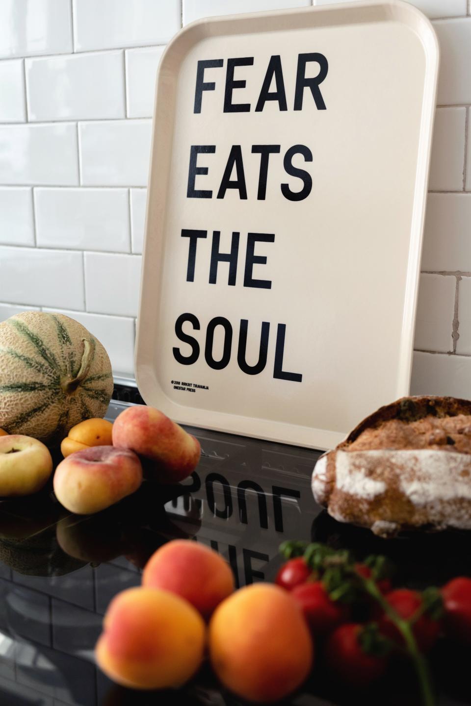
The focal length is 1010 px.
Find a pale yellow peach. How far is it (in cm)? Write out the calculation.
Location: (96, 479)
Opposite edges: (55, 492), (140, 464)
Size in pixels = √((140 - 55)² + (492 - 464)²) = 89 px
Physical size ≈ 5.4 cm
Distance = focal length × physical size / size in pixels = 1010 × 5.4 / 89 = 61.3 cm
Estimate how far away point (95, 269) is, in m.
0.875
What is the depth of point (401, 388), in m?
0.695
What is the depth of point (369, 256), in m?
0.704
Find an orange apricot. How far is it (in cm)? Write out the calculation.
Location: (150, 639)
Opposite edges: (98, 639), (204, 640)
Size in pixels = √((204 - 98)² + (640 - 639)²) = 106 px
Physical size ≈ 4.8 cm
Distance = focal length × physical size / size in pixels = 1010 × 4.8 / 106 = 45.7 cm
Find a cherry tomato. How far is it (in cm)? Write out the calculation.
Location: (406, 612)
Opposite edges: (388, 593), (432, 646)
Size in pixels = √((432 - 388)² + (646 - 593)²) = 69 px
Physical size ≈ 3.2 cm
Distance = focal length × physical size / size in pixels = 1010 × 3.2 / 69 = 46.8 cm
